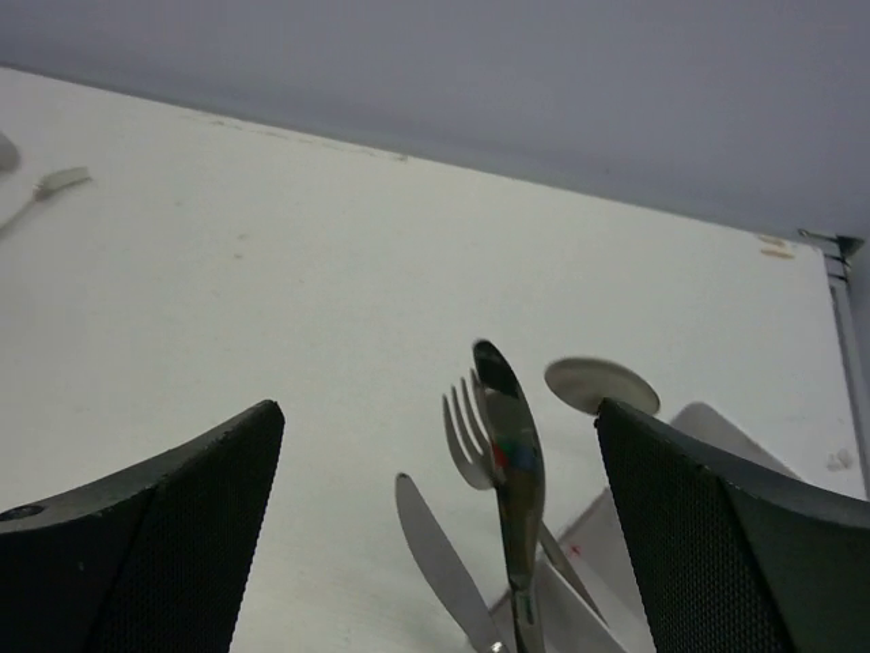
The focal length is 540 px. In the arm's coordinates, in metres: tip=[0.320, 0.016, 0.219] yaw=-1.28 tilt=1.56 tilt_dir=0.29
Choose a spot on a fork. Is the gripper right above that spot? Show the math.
Fork: pixel (469, 448)
Spot straight below the gripper: (434, 529)
Gap right in the image: about 0.015 m
Gap up in the image: about 0.026 m
Image right, in the arm's axes = (cos(yaw), sin(yaw)) = (cos(-1.28), sin(-1.28)) = (0.287, -0.958)
Image up, in the arm's axes = (-sin(yaw), cos(yaw)) = (0.958, 0.287)
Move = gap right * image right + gap up * image up = 0.015 * (0.287, -0.958) + 0.026 * (0.958, 0.287) = (0.029, -0.007) m
Target = tip + move = (0.320, 0.016) + (0.029, -0.007) = (0.349, 0.009) m
Length of the move = sqrt(0.029^2 + (-0.007)^2) = 0.030 m
Lined up (within 0.02 m)? 0.030 >= 0.02, so no
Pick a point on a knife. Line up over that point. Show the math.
Knife: pixel (432, 551)
Spot straight below the gripper: (434, 529)
Gap right in the image: about 0.000 m
Gap up in the image: about -0.007 m
Image right, in the arm's axes = (cos(yaw), sin(yaw)) = (cos(-1.28), sin(-1.28)) = (0.287, -0.958)
Image up, in the arm's axes = (-sin(yaw), cos(yaw)) = (0.958, 0.287)
Move = gap right * image right + gap up * image up = 0.000 * (0.287, -0.958) + (-0.007) * (0.958, 0.287) = (-0.007, -0.002) m
Target = tip + move = (0.320, 0.016) + (-0.007, -0.002) = (0.313, 0.014) m
Length of the move = sqrt((-0.007)^2 + (-0.002)^2) = 0.007 m
Lined up before the move (within 0.02 m)? 0.007 < 0.02, so yes
